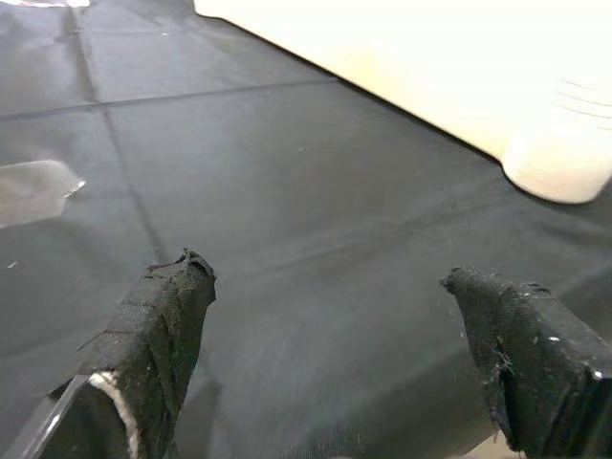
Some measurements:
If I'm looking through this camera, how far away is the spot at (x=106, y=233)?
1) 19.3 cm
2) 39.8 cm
1)
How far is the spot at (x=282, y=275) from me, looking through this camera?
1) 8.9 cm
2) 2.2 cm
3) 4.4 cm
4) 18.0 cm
4)
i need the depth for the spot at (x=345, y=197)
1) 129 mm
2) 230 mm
2)
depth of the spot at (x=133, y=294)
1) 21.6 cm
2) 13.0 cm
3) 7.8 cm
3)
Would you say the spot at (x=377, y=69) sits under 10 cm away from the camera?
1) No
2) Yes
1)
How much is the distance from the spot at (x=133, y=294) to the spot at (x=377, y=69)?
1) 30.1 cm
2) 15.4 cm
1)
